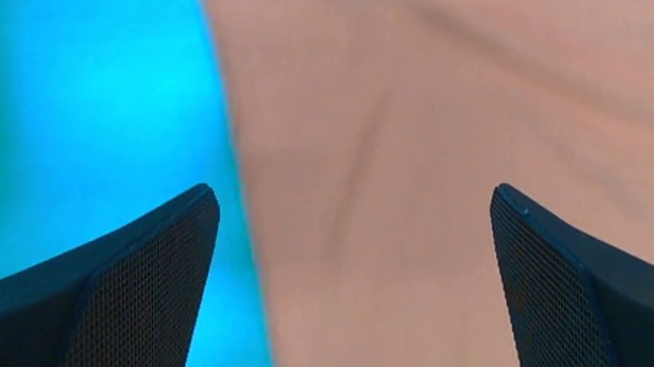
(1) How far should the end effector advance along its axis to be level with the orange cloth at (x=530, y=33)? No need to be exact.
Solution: 0.13 metres forward.
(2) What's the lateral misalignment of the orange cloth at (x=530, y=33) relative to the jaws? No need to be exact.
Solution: Around 0.08 metres right.
